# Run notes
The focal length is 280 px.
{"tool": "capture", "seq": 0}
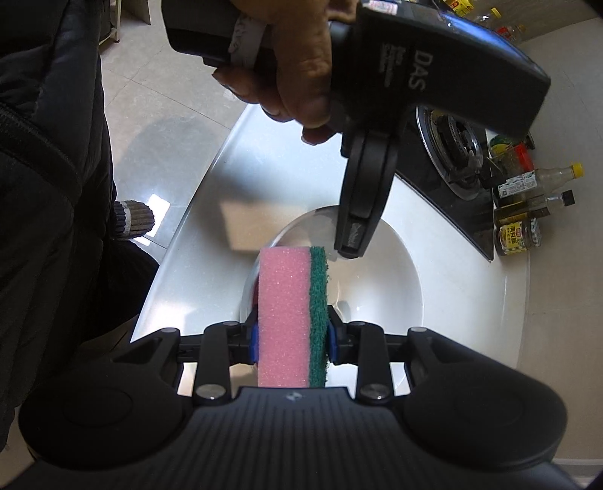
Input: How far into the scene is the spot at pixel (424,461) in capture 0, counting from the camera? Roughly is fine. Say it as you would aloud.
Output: four centimetres
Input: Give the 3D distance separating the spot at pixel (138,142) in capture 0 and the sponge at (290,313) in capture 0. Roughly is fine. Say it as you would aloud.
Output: one hundred thirty-one centimetres
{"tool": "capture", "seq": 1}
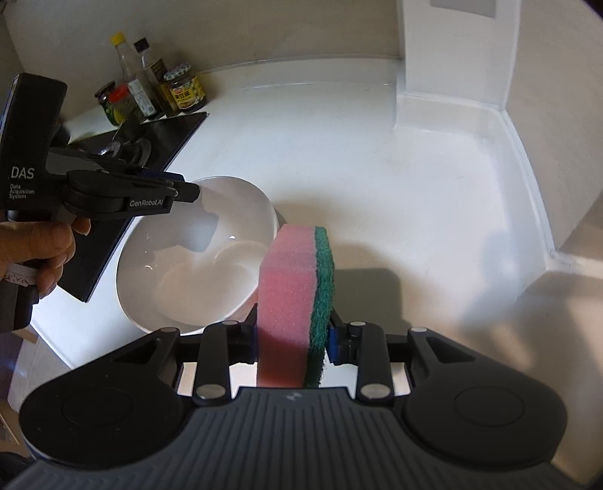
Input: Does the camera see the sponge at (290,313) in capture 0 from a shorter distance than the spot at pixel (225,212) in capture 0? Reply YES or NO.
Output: YES
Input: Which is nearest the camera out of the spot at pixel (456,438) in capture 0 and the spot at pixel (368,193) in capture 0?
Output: the spot at pixel (456,438) in capture 0
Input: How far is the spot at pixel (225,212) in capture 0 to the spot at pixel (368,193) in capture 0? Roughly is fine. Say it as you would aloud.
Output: sixteen centimetres
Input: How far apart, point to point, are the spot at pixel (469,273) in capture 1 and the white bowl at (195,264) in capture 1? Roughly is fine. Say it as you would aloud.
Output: twenty-seven centimetres
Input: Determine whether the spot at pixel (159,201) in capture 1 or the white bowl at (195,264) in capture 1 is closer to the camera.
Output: the spot at pixel (159,201) in capture 1
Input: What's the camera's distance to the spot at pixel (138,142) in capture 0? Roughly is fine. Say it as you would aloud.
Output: one hundred eight centimetres
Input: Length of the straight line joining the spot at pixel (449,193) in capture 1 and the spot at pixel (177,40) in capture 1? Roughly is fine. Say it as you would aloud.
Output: sixty centimetres
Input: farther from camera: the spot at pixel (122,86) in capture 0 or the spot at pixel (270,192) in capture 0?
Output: the spot at pixel (122,86) in capture 0
